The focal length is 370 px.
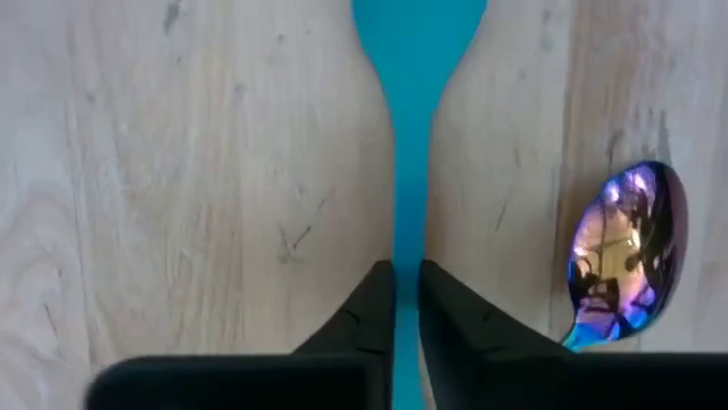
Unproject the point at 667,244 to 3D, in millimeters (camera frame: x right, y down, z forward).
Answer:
(73, 9, 89)

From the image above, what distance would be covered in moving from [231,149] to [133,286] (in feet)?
0.142

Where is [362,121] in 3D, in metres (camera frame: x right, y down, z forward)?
(-0.001, -0.021, 0.088)

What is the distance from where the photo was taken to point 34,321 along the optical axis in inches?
3.68

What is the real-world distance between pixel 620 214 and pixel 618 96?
28mm

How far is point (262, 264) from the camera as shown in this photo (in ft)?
0.303

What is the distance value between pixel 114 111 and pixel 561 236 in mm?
113

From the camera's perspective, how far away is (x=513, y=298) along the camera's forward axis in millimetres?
95

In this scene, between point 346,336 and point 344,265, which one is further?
point 344,265

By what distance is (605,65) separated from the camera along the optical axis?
3.40 inches

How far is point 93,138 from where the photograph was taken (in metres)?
0.087

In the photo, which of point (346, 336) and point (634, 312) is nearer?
point (346, 336)

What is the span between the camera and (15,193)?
89mm

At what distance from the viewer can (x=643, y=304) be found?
0.296 feet

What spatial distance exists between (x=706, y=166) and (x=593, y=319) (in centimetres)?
4.7

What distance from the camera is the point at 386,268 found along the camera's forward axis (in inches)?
3.82

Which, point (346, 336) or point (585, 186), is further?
point (585, 186)
